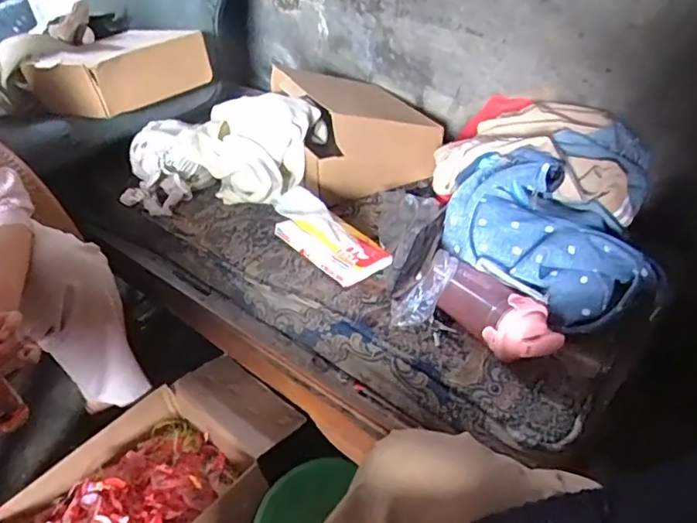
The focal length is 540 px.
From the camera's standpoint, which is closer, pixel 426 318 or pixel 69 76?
pixel 426 318

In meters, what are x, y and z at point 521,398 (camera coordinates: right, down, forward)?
(0.208, 0.165, 0.644)

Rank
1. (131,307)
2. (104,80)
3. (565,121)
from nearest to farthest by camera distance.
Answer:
(565,121), (104,80), (131,307)

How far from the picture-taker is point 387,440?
0.481 metres

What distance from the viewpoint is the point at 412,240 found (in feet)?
2.957

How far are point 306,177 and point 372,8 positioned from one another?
0.368 m

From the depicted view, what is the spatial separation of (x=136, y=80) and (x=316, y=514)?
2.620 ft

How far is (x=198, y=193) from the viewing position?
3.308ft

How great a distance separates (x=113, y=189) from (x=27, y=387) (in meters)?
0.393

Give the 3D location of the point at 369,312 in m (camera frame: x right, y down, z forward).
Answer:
(0.030, 0.072, 0.765)

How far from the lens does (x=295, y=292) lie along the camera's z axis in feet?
2.617

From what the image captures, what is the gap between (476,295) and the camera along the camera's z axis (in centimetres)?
70.7

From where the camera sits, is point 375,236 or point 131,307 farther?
point 131,307

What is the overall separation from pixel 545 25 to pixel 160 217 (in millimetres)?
715

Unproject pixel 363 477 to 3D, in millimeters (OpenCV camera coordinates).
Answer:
(13, 183, 454)

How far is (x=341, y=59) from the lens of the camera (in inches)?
45.59

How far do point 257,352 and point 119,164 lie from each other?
47.3cm

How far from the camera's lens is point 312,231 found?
835mm

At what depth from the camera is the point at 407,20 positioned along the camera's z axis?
3.234ft

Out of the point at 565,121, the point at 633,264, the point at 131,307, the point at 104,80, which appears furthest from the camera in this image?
the point at 131,307

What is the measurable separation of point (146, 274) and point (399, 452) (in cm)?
63.7

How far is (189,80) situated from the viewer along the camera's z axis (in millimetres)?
1032

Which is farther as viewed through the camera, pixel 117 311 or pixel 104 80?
pixel 104 80
